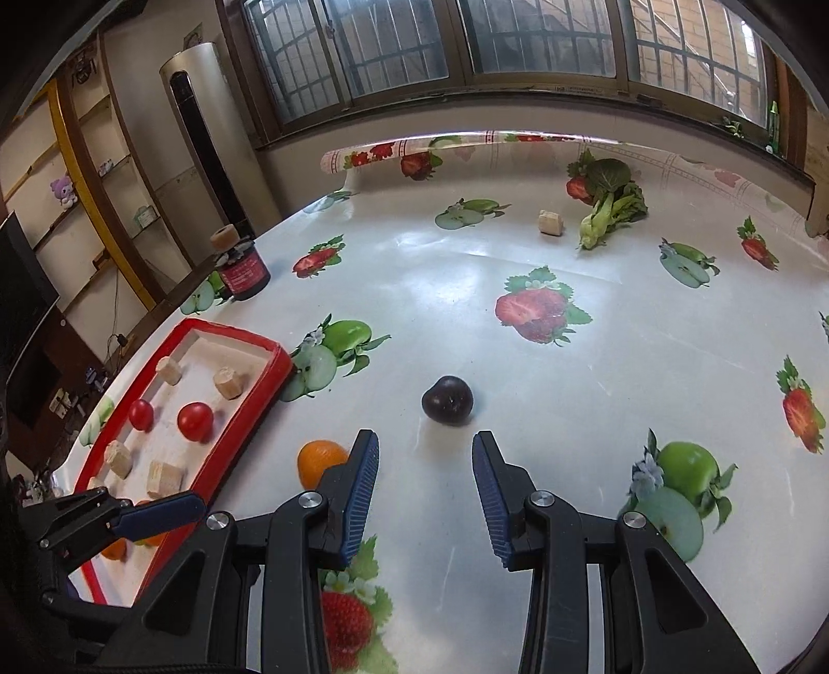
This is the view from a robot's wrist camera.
If the dark purple-brown round fruit seen at 447,403 and the small block seen at 551,223 swapped places, would the dark purple-brown round fruit seen at 447,403 look bigger to the camera afterward?
Options: yes | no
no
Lowering the maximum range of a depth filter until one of the dark purple-brown round fruit seen at 447,403 or the small block seen at 551,223 is dropped, which goes first?
Options: the small block | the dark purple-brown round fruit
the small block
After flipping this image so left swaps with right, is the small block seen at 551,223 on the left or right?
Options: right | left
left
